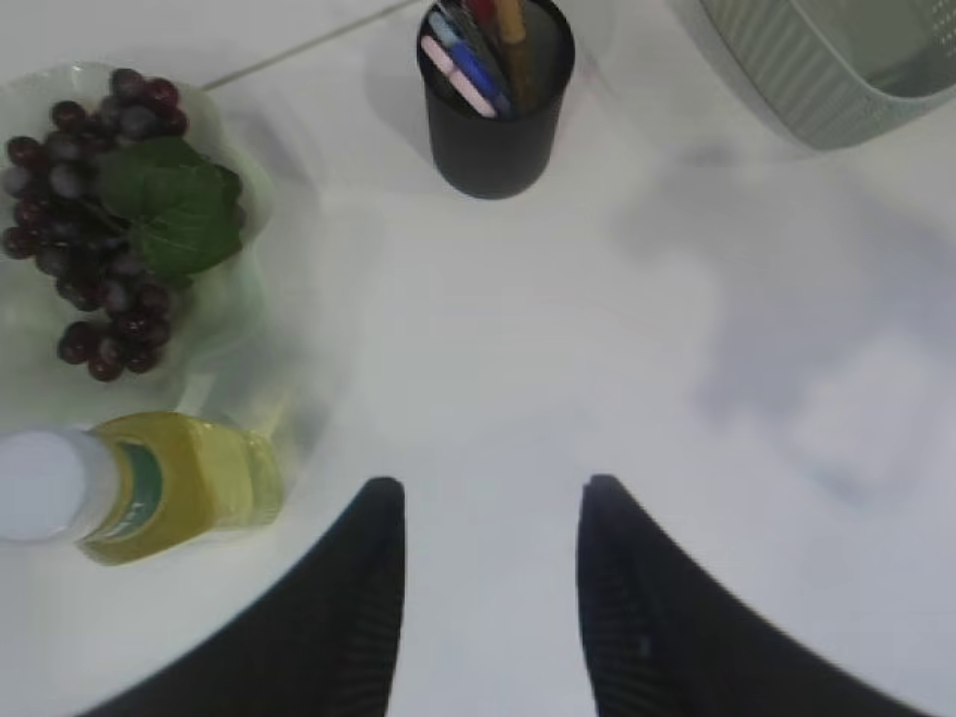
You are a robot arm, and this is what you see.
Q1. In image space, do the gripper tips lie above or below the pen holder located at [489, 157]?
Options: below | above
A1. below

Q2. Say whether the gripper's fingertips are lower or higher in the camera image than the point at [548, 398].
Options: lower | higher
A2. lower

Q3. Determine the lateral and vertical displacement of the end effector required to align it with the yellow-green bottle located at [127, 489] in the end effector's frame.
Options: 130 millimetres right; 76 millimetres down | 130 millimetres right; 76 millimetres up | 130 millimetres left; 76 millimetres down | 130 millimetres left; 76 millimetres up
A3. 130 millimetres left; 76 millimetres down

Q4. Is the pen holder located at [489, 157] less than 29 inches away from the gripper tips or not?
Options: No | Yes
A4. Yes

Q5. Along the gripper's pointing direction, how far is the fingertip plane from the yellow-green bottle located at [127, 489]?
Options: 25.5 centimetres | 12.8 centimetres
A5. 12.8 centimetres

